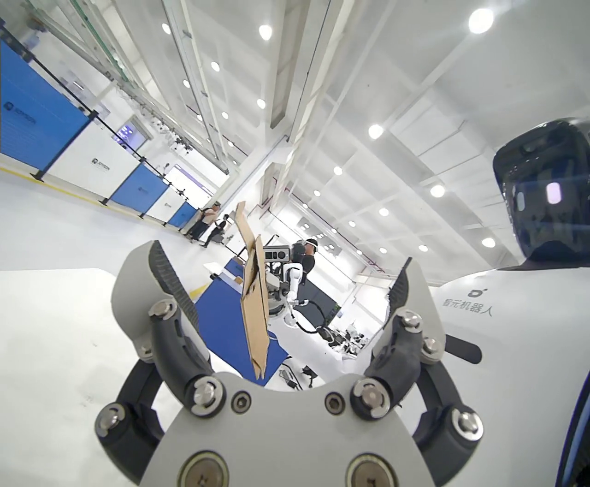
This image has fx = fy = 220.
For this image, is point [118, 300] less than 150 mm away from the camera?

Yep

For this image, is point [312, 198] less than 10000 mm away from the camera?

Yep

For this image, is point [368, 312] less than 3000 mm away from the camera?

Nope

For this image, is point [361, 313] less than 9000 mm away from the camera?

Yep

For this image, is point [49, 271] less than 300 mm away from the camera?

Nope

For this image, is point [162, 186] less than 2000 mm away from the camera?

Nope

